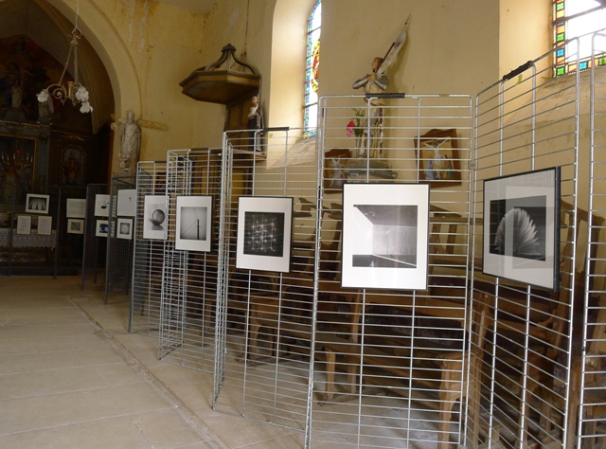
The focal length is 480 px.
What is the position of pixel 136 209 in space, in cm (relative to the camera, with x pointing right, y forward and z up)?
(-196, 571, 17)

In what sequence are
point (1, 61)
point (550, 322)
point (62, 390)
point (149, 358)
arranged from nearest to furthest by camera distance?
point (550, 322)
point (62, 390)
point (149, 358)
point (1, 61)

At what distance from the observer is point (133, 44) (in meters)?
10.7

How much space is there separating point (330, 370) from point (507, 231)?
77.4 inches

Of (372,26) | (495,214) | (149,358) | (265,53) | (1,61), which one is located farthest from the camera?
(1,61)

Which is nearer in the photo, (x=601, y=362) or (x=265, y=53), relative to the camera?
(x=601, y=362)

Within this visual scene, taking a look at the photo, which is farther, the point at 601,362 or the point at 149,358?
the point at 149,358

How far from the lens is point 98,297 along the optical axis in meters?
8.24

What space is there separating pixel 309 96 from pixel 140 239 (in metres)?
4.29

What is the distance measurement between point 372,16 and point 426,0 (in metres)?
0.97

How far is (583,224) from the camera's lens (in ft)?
12.3

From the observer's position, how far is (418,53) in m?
5.46

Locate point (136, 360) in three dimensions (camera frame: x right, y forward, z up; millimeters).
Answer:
(-1616, 4703, -1322)

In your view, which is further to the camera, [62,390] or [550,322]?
[62,390]

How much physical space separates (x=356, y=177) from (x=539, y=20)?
2.38m

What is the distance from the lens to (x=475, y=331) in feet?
10.0

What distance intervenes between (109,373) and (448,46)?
4670mm

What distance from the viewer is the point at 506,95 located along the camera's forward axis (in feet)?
15.4

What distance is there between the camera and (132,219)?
23.1ft

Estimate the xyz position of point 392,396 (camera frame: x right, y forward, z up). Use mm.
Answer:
(716, 3871, -1376)

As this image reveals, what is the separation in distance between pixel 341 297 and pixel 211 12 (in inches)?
342

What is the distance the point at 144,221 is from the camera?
5340 millimetres

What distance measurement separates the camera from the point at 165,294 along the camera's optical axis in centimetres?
477
